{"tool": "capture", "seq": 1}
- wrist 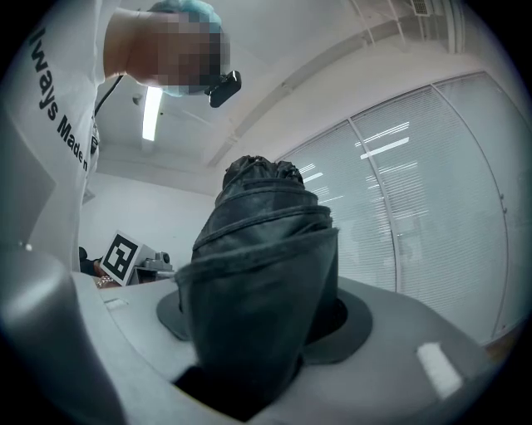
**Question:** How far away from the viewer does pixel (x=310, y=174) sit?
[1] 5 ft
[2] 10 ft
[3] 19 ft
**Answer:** [1]

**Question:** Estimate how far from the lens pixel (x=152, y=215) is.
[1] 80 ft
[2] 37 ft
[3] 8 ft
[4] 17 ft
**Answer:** [3]

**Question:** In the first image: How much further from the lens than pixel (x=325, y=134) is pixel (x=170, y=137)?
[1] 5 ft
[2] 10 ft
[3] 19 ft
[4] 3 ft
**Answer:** [4]

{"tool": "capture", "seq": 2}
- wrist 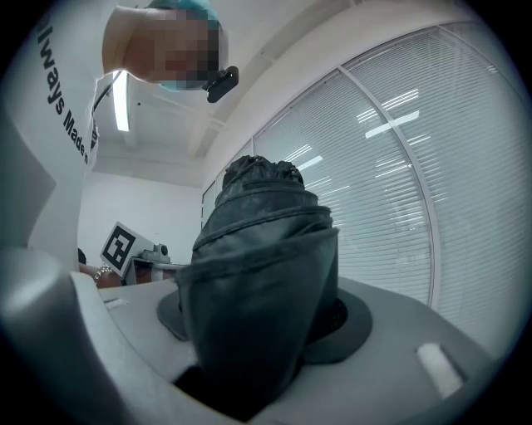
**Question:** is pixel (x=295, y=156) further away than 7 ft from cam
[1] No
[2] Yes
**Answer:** [1]

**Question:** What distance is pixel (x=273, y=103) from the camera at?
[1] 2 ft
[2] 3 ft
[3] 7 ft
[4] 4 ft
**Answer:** [4]

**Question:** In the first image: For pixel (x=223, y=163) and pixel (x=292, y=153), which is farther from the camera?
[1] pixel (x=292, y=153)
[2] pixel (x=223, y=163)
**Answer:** [2]

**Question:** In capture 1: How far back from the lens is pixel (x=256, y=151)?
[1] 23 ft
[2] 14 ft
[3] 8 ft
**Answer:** [3]

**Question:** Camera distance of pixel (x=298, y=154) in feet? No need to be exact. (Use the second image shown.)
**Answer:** 3 ft

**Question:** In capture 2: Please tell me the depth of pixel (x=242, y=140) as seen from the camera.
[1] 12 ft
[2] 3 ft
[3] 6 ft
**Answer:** [3]

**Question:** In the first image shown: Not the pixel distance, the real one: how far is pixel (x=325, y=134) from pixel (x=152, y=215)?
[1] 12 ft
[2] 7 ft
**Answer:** [1]

